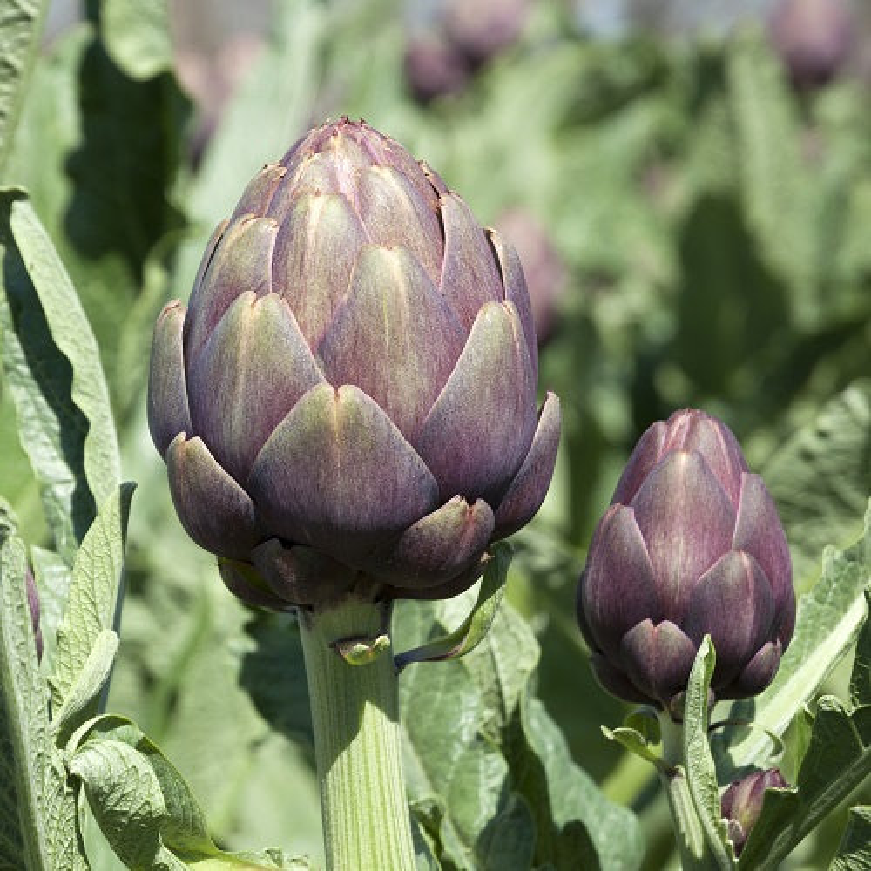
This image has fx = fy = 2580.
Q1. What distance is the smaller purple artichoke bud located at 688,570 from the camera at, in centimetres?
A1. 59.5 centimetres

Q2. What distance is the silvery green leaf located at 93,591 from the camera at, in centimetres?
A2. 58.1 centimetres

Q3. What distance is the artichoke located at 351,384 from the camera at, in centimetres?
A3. 53.5 centimetres

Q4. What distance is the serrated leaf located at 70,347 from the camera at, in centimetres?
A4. 64.3 centimetres

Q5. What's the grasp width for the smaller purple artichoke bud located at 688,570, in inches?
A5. 1.9 inches

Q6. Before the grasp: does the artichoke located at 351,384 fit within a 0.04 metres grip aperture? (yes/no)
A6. No

